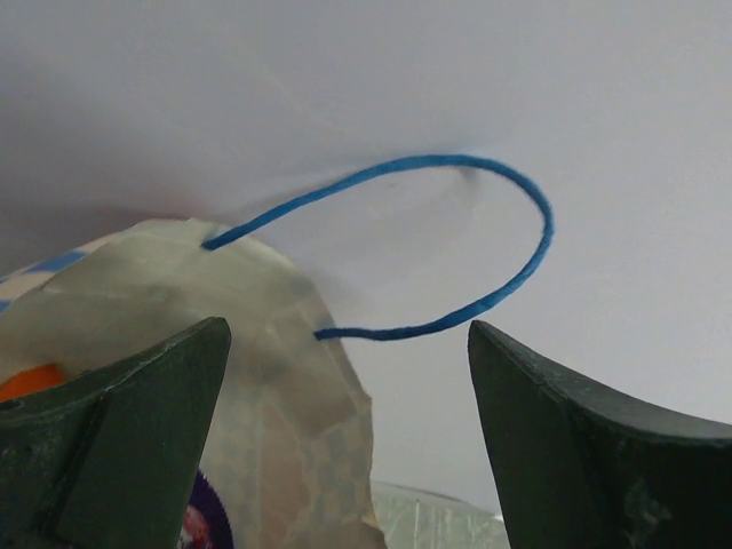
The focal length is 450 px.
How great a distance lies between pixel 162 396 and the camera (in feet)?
0.344

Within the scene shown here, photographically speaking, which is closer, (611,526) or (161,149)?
(611,526)

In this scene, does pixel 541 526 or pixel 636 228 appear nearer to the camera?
pixel 541 526

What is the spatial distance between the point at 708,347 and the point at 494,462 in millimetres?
231

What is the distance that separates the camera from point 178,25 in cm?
11.3

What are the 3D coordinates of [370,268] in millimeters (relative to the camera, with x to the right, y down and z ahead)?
(2, -4, 197)

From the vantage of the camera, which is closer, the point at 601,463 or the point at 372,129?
the point at 601,463

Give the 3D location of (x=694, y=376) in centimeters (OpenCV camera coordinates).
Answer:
(23.0, 6.9, 30.8)

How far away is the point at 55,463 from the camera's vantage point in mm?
69

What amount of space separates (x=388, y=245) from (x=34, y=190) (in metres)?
0.130

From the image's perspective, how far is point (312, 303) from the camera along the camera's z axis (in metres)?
0.202

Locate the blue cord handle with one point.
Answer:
(548,227)

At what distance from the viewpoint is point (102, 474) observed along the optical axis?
8.1 cm

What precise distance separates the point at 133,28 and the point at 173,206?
64 mm

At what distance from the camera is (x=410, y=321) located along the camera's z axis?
9.31 inches

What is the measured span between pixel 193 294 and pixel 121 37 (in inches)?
3.90

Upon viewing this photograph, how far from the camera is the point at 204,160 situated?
0.483 ft

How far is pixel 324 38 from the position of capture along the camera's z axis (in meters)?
0.117
